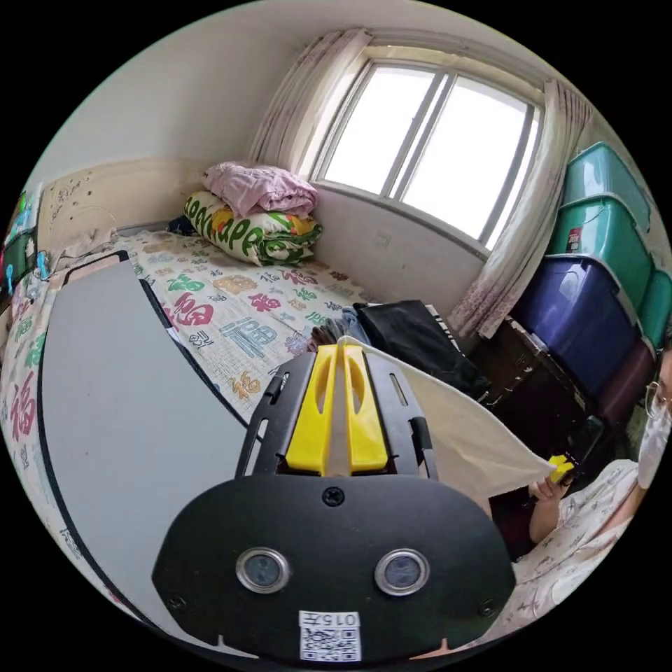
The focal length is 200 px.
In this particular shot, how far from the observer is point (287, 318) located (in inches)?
38.56

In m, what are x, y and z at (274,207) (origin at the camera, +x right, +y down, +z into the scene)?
(-0.491, -1.054, 1.269)

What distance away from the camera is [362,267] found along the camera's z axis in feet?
5.62

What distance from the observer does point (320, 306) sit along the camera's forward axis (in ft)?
4.01

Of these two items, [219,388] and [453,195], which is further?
[453,195]

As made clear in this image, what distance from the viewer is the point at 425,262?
1.42 metres

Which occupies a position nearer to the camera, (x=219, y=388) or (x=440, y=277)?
(x=219, y=388)

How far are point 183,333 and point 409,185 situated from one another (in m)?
2.14

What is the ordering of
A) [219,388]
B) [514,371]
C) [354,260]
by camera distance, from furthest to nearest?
[354,260]
[514,371]
[219,388]

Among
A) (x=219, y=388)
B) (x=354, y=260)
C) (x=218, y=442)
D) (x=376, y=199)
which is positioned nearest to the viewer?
(x=218, y=442)

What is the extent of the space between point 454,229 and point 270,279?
160.8 centimetres

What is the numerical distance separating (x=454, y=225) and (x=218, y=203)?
7.159 feet

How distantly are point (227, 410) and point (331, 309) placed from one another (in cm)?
90.5

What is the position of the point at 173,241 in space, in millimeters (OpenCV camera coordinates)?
(-1530, -952, 1296)

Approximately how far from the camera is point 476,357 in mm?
1223

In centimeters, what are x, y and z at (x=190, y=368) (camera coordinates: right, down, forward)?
(-48.5, 8.2, 53.5)

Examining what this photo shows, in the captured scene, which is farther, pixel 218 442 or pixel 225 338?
pixel 225 338

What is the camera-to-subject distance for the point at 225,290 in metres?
0.98

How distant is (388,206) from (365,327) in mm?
1283

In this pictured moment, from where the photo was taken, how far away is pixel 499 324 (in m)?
1.01

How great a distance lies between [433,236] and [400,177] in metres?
0.81

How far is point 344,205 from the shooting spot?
151.4 centimetres

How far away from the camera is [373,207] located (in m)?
1.42
